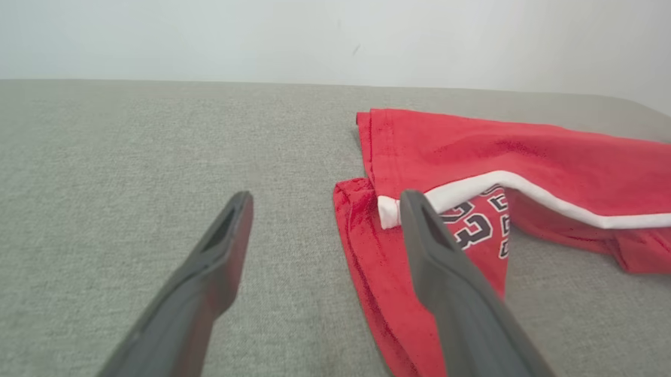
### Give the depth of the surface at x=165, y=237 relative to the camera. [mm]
Roughly 198mm.

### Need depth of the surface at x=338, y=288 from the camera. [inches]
It's 7.6in away.

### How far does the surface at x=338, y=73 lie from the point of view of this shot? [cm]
About 63.1cm.

